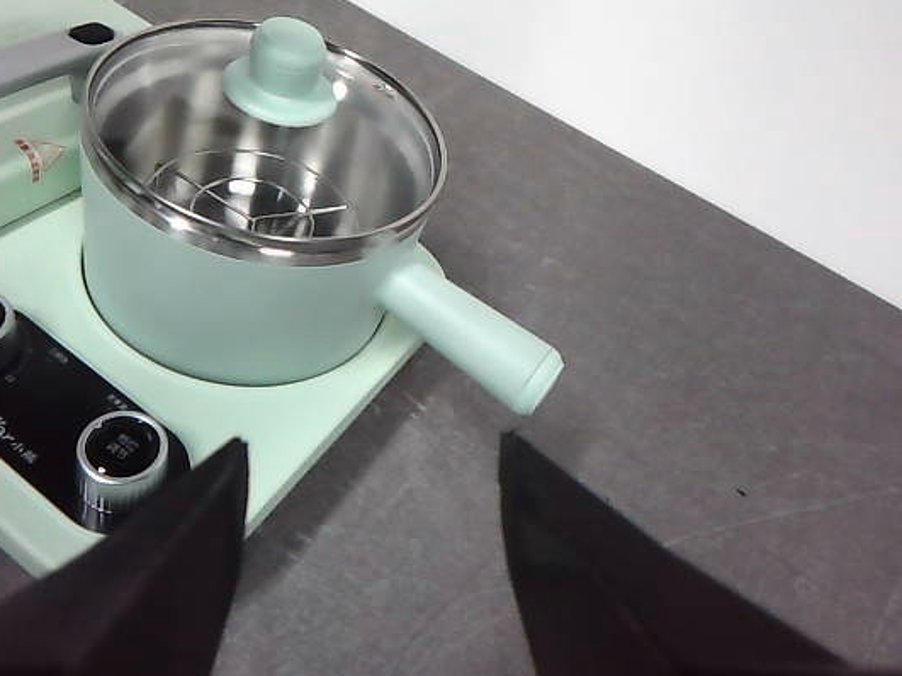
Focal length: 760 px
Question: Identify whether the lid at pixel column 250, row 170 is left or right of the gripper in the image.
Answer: left

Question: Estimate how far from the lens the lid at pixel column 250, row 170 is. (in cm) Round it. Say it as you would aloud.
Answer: thirty-nine centimetres

